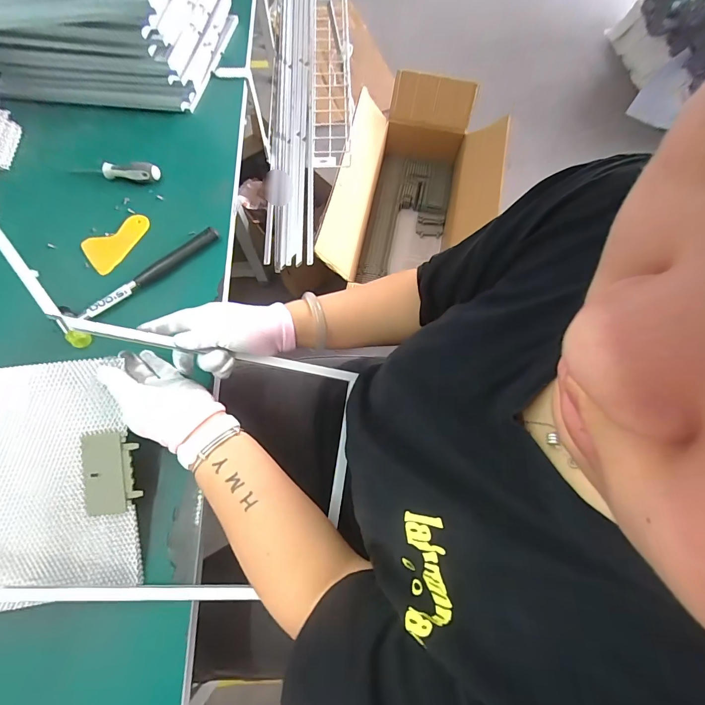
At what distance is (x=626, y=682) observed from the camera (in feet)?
0.502

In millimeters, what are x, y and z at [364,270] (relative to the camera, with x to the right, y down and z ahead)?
(35, -248, 1130)

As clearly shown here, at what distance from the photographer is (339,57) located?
101.1 centimetres

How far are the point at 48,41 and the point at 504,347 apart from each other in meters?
0.776

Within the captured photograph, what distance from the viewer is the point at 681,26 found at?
1411 millimetres

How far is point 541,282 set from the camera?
10.27 inches

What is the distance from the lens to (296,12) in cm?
124.5

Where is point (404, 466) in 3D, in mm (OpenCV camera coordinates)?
(41, 89, 292)

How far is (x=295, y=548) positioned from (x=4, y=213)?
0.661 metres

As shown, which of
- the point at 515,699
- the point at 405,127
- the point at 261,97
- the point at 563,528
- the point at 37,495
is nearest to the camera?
the point at 515,699

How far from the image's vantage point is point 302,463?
1.797ft

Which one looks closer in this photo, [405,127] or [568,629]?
[568,629]

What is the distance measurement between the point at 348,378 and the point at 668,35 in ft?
6.570

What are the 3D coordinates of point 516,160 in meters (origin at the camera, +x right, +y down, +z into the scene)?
(0.836, -0.980, 1.910)

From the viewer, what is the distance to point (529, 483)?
0.227m

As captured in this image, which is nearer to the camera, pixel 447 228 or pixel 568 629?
pixel 568 629

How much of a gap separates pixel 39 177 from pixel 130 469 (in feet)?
1.694

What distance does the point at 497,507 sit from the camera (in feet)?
0.745

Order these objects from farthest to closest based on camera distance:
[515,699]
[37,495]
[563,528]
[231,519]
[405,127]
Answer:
1. [405,127]
2. [37,495]
3. [231,519]
4. [563,528]
5. [515,699]

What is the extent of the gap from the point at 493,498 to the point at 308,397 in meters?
0.380

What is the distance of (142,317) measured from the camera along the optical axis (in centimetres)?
54.5

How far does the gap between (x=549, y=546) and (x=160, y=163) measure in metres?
0.736

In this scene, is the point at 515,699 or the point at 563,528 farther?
the point at 563,528
